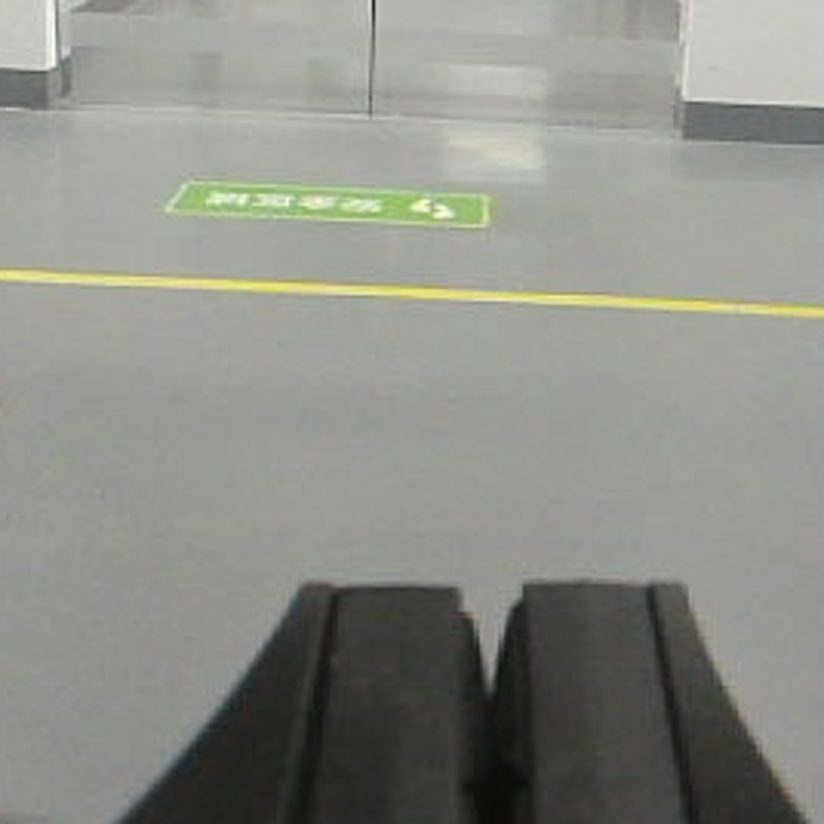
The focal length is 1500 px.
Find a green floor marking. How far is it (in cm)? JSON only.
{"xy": [241, 201], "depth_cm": 352.3}
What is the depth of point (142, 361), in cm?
257.9
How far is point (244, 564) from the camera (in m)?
1.949
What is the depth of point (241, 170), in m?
3.794
